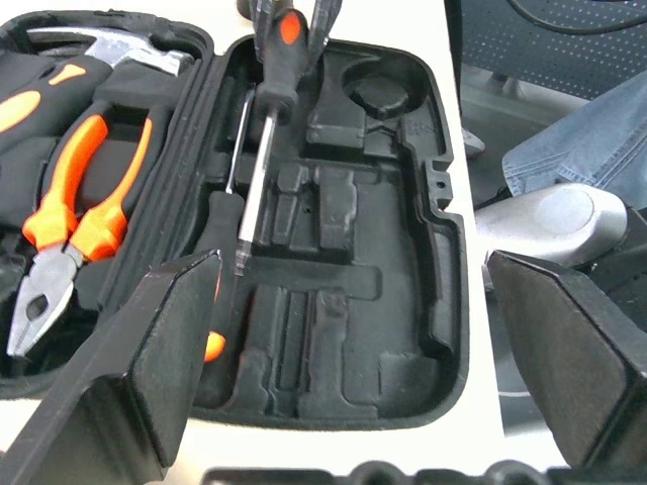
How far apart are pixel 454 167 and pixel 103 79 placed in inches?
8.53

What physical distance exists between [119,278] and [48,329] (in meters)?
0.032

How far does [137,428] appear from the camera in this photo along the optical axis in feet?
0.209

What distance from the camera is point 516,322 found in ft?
0.296

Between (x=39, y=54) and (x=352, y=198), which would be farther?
(x=39, y=54)

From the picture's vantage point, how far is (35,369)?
153 millimetres

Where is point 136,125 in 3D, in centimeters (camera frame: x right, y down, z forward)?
(-10.9, -6.9, 23.6)

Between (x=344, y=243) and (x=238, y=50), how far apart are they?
15.3 cm

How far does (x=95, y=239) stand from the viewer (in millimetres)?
176

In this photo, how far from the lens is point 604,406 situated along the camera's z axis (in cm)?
6.3

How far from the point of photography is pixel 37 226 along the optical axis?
0.578ft

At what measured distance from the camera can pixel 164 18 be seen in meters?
0.263

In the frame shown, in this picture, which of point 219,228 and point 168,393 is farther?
point 219,228

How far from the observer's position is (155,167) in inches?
7.77

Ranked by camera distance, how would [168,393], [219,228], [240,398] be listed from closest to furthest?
[168,393] → [240,398] → [219,228]

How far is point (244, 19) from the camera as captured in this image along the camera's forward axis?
11.62 inches

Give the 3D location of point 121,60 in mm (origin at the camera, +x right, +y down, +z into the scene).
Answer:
(-126, -116, 251)

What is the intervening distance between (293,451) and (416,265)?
0.105 meters

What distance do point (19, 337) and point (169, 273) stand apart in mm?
116

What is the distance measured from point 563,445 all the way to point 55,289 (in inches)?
7.12

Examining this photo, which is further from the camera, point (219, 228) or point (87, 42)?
point (87, 42)

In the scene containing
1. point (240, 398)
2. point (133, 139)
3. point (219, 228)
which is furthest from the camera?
point (133, 139)

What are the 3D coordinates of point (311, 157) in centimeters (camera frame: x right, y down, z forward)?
(-0.5, -5.1, 23.9)
